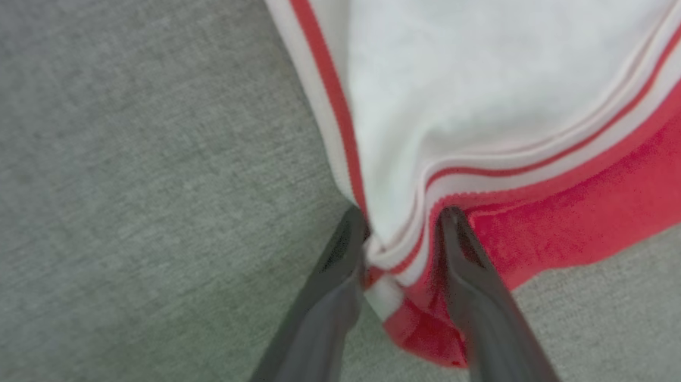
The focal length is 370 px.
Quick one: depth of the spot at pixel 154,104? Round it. ~3in
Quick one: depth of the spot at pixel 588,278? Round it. ~4in
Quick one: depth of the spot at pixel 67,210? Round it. ~4in
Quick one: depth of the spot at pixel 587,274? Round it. ~4in
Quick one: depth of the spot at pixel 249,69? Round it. ~3in
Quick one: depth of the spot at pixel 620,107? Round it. ~3in
